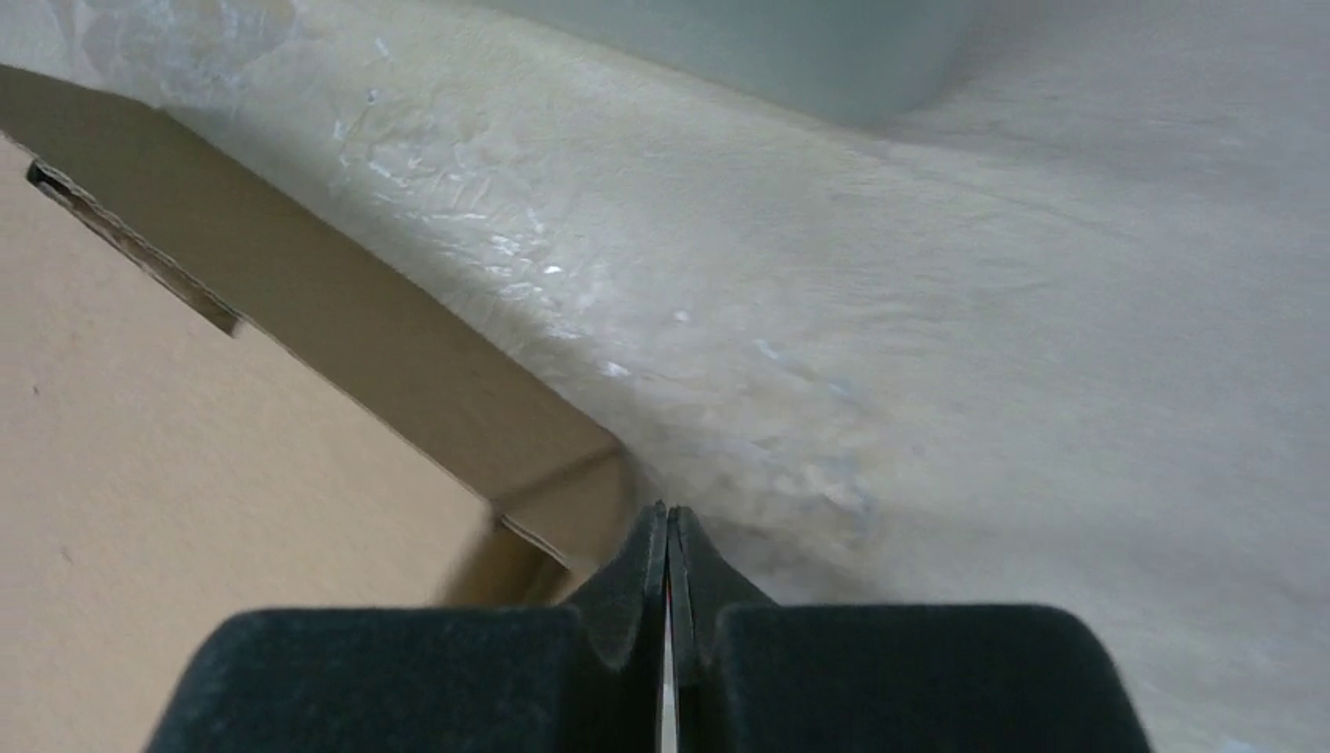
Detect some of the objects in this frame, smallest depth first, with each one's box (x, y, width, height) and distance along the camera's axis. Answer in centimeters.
pale green plastic container: [483, 0, 499, 126]; 15.0 cm
brown cardboard box: [0, 66, 630, 685]; 15.8 cm

